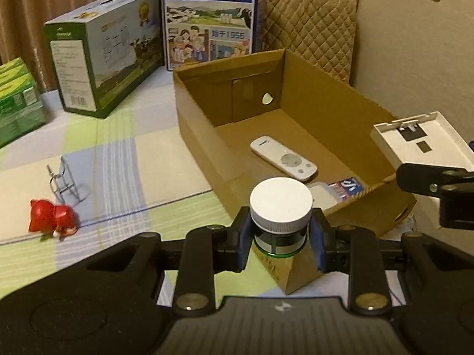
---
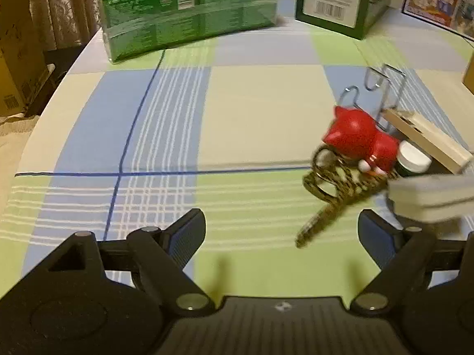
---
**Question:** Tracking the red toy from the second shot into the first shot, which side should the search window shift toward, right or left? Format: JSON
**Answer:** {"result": "left"}

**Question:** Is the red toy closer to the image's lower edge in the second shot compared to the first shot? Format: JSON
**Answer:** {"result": "no"}

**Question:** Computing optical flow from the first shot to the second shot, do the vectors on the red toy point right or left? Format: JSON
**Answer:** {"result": "right"}

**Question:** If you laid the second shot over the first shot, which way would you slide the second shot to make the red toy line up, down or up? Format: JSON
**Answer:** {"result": "down"}

